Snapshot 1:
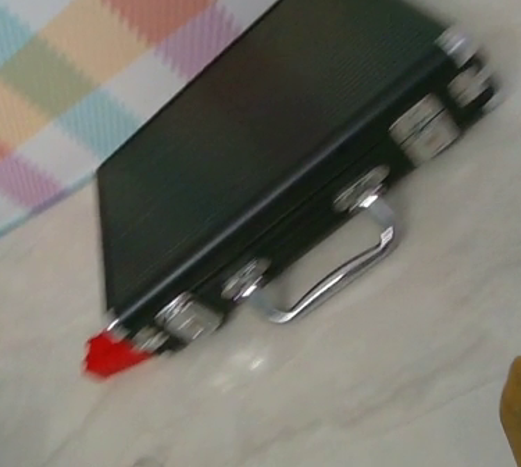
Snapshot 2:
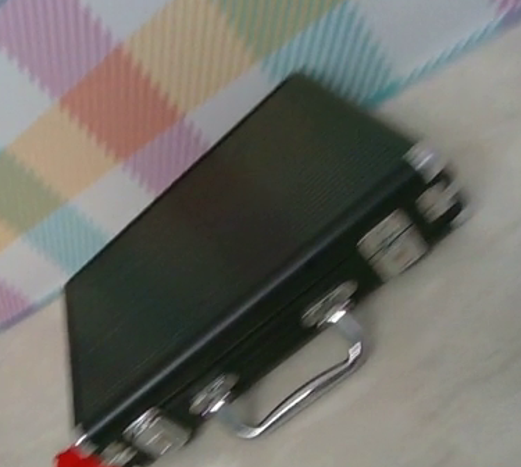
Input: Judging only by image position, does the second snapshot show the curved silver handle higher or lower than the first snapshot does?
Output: lower
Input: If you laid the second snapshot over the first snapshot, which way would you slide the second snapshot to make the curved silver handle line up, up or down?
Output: up
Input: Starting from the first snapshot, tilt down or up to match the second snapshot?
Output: up
